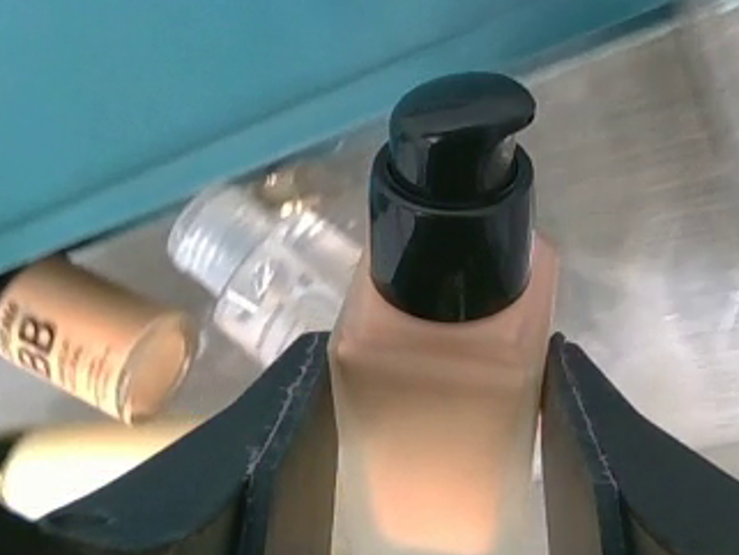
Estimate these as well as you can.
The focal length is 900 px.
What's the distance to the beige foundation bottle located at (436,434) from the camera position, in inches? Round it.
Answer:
5 inches
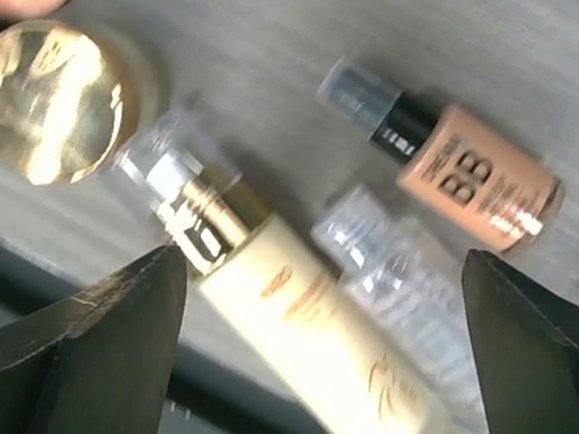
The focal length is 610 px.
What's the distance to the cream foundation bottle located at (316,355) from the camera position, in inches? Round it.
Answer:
9 inches
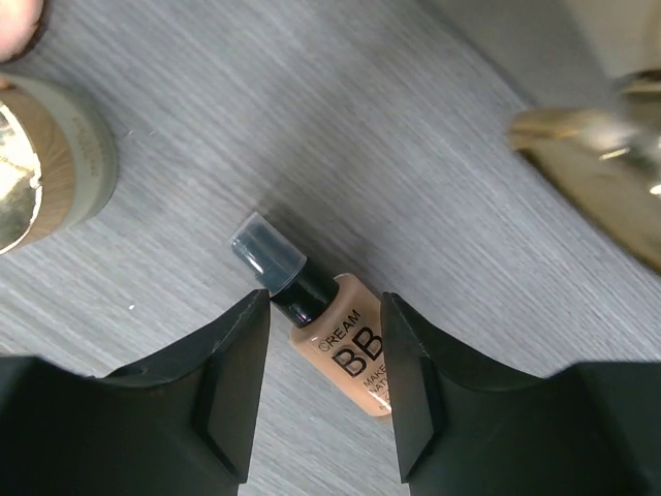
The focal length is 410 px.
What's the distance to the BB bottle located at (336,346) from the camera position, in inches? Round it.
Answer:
6 inches
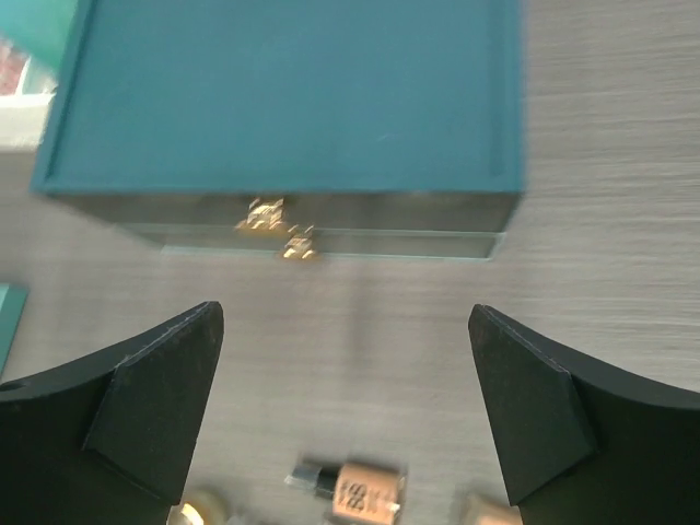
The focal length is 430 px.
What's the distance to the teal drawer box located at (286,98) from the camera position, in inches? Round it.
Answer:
11 inches
